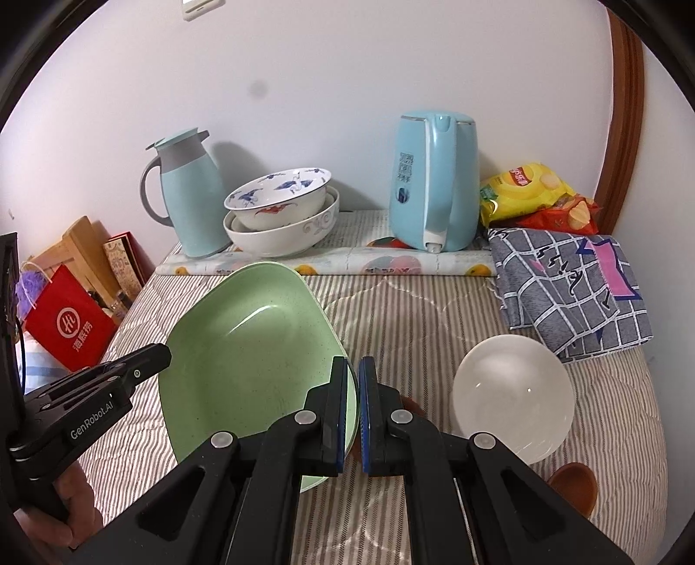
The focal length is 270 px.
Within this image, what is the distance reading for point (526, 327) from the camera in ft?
0.941

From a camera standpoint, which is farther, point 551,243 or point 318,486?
point 551,243

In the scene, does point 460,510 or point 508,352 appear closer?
point 460,510

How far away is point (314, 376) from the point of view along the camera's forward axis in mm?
147

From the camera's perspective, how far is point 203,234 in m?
0.428

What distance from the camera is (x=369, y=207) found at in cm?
51.0

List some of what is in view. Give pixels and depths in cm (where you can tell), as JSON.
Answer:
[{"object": "red bag", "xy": [70, 326]}, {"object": "checked cloth", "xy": [569, 287], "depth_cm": 27.0}, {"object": "small brown cup", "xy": [571, 485]}, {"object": "blue-patterned bowl", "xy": [278, 196]}, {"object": "green squarish plate", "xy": [252, 357], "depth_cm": 16.7}, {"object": "white bowl", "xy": [513, 396], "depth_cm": 22.0}]

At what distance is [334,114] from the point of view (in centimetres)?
38.6

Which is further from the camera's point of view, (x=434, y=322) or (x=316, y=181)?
(x=316, y=181)

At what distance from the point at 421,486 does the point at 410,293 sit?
311mm

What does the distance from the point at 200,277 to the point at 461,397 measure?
44.2 centimetres

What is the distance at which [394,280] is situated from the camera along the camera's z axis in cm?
36.6

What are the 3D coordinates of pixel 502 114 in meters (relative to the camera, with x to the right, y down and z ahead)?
(0.264, -0.323, 0.336)

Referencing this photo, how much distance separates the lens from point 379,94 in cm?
35.3

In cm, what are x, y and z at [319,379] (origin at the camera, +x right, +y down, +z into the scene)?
(-1.9, 4.6, 14.4)

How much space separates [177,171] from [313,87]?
27.2 cm

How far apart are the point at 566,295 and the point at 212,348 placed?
1.269 feet

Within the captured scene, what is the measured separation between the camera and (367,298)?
349mm
